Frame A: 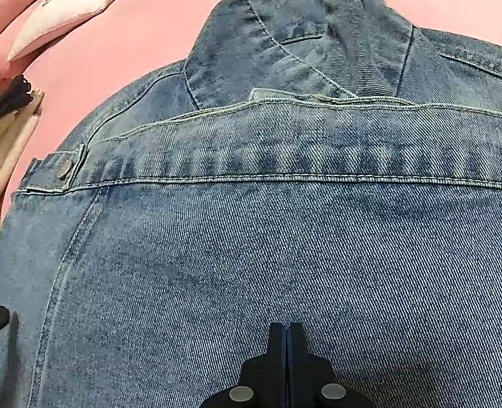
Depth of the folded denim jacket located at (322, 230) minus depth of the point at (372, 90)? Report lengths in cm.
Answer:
-4.2
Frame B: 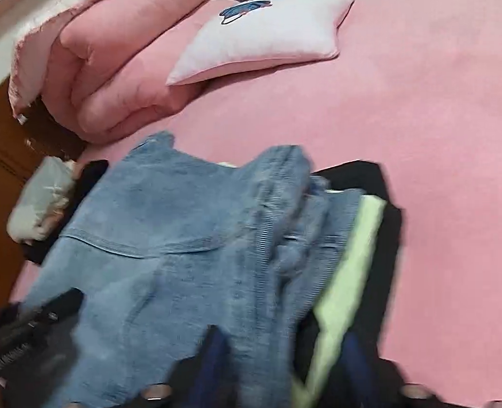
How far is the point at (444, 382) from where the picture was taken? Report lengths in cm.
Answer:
12.7
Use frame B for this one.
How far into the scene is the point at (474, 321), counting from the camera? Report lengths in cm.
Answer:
14.0
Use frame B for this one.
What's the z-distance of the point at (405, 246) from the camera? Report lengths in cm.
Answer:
19.2
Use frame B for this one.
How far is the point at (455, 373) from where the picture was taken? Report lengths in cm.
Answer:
12.7
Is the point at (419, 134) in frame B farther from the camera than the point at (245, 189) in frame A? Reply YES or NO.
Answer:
YES
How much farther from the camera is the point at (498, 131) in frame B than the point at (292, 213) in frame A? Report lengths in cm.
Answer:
7.4
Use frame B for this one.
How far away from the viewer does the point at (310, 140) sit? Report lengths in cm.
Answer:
30.5
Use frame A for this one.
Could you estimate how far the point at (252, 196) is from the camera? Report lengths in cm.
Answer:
14.4
